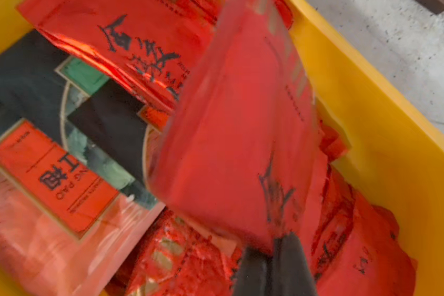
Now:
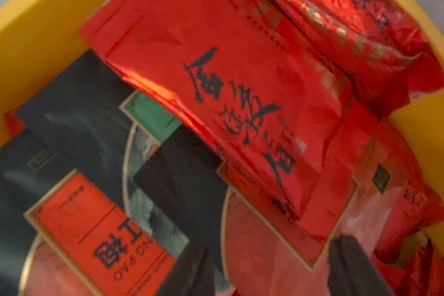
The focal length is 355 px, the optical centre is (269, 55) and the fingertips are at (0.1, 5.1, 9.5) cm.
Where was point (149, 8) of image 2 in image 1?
out of view
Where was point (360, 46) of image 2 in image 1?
[231, 2]
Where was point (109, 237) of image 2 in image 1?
[51, 167]
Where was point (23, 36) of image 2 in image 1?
out of view
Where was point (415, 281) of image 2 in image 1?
[318, 194]
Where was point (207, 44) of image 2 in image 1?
[118, 13]
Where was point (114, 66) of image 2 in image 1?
[46, 32]
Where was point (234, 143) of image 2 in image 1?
[142, 80]
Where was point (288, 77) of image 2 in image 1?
[187, 35]
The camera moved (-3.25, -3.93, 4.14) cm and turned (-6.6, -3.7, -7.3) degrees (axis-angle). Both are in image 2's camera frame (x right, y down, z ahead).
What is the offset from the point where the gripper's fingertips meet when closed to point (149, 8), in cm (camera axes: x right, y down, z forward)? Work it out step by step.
Match in image 1: out of view, so can't triangulate
Depth ≈ 11.3 cm
Right of the camera = (x - centre x) · depth / focal length = (149 - 269) · 11.3 / 355 = -3.8 cm
Down from the camera = (y - centre y) · depth / focal length = (8 - 55) · 11.3 / 355 = -1.5 cm
Offset = (right, down, depth) - fingertips = (-3.8, -1.5, 11.3) - (0.1, 5.1, 9.5) = (-3.9, -6.6, 1.8) cm
Between the fingers? no
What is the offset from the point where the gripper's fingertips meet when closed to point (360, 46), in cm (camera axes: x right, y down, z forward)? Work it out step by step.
Match in image 1: (231, 2)
Lens distortion: small
With the camera's turn undone = (231, 2) rotated by (6.6, 3.7, 7.3) degrees = (263, -43)
Parallax in x = 263 - 360 = -97 px
Pixels from centre = 263 - 269 = -6 px
Depth = (focal length · move right - pixels from centre · move ahead) / parallax = (355 · (-3.25) - (-6) · 4.14) / (-97) = (-1153.75 - (-24.84)) / (-97) = -1128.91 / (-97) = 11.6 cm
Right of the camera = (x - centre x) · depth / focal length = (360 - 269) · 11.6 / 355 = 3.0 cm
Down from the camera = (y - centre y) · depth / focal length = (46 - 55) · 11.6 / 355 = -0.3 cm
Offset = (right, down, depth) - fingertips = (3.0, -0.3, 11.6) - (0.1, 5.1, 9.5) = (2.9, -5.4, 2.1) cm
Between the fingers? no
